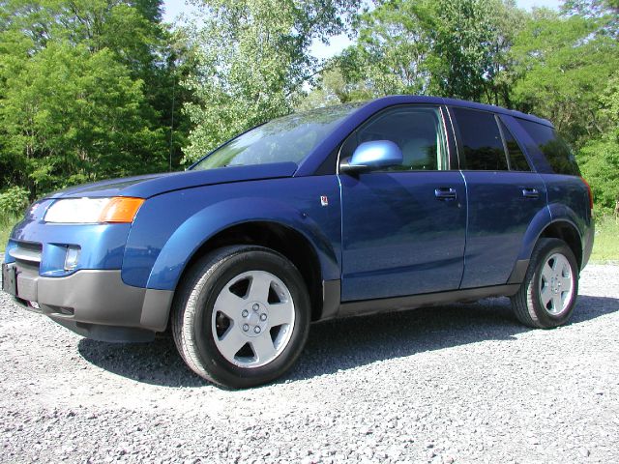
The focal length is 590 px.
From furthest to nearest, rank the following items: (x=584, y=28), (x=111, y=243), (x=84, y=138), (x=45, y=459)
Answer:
(x=584, y=28) > (x=84, y=138) > (x=111, y=243) > (x=45, y=459)

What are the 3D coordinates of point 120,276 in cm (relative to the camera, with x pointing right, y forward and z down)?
(-97, 304, 23)

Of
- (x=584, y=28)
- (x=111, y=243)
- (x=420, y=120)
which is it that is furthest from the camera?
(x=584, y=28)

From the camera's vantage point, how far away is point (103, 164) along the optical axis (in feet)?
93.2

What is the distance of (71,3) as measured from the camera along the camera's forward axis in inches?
1260

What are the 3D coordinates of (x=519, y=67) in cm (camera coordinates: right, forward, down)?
(1301, 3659, -1020)

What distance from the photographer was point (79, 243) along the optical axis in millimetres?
3074

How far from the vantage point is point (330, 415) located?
291cm

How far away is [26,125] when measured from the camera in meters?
26.8

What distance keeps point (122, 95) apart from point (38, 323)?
25.3m

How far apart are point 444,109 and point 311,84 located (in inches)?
1127

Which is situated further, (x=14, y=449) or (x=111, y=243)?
(x=111, y=243)

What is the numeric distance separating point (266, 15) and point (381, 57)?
907 centimetres

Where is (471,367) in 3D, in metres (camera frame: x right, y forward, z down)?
(1.04, 3.79, 0.87)

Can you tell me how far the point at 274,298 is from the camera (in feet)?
11.5

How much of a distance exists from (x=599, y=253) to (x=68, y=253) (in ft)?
40.5

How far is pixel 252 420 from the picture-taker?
284cm

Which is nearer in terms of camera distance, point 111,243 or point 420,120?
point 111,243

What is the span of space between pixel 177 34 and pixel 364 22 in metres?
12.3

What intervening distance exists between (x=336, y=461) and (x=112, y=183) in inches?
82.2

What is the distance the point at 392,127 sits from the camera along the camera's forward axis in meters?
4.29

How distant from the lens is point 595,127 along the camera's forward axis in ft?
124

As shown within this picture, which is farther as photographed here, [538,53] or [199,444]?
[538,53]
